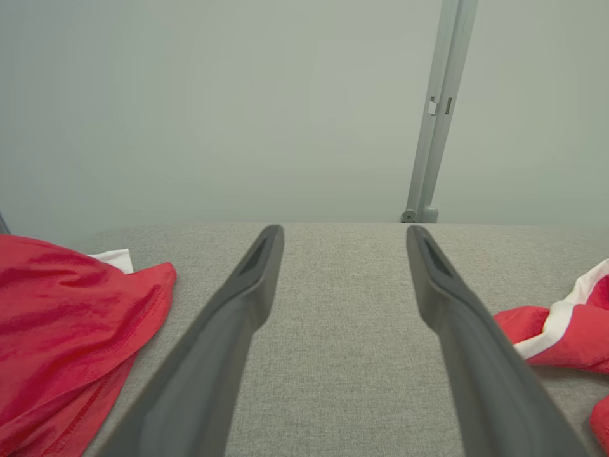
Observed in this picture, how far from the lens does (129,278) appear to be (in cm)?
29.2

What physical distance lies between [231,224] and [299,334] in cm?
21.5

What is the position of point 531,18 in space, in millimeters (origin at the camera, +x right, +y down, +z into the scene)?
(431, -403, 523)

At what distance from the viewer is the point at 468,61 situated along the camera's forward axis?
571mm

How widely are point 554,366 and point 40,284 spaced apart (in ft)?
1.277

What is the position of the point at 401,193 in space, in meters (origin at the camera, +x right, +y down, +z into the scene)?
(0.228, -0.083, 0.705)

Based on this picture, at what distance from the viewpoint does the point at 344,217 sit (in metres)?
0.739

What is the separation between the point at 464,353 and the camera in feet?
0.207

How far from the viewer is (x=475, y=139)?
2.128 feet

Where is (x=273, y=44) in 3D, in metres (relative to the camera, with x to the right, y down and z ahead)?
(-0.056, -0.337, 0.559)

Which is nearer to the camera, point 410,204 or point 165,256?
point 165,256

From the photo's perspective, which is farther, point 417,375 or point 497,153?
point 497,153

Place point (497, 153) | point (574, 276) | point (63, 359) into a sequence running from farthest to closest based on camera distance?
point (497, 153)
point (574, 276)
point (63, 359)

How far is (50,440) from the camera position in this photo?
187 millimetres

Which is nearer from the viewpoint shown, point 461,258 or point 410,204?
point 461,258

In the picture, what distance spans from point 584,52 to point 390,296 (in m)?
0.688

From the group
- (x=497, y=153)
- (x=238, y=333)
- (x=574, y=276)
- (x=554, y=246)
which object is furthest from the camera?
(x=497, y=153)

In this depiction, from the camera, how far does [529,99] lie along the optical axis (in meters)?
0.599

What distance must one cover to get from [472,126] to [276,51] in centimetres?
43.8

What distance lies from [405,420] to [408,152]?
22.23 inches

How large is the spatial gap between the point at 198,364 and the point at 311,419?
17.3cm

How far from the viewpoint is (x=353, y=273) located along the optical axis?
1.070 feet

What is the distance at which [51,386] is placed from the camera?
0.209m
